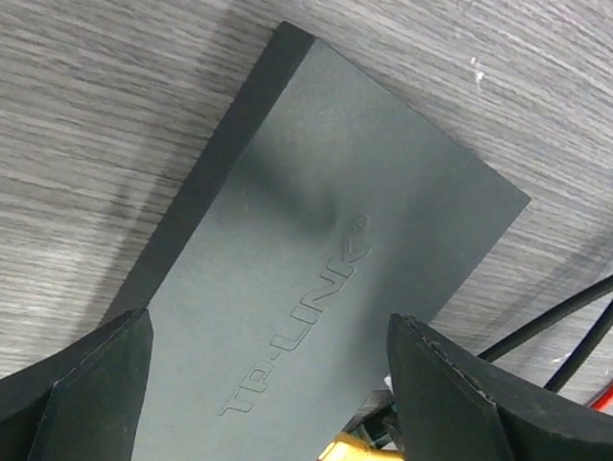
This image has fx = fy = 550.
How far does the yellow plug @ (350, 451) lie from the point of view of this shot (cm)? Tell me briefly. 23.9 centimetres.
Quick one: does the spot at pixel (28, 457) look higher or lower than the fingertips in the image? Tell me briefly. The spot at pixel (28, 457) is lower in the image.
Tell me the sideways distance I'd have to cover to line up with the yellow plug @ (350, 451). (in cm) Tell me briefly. Roughly 3.5 centimetres right.
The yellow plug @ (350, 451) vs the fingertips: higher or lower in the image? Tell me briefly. The yellow plug @ (350, 451) is lower in the image.
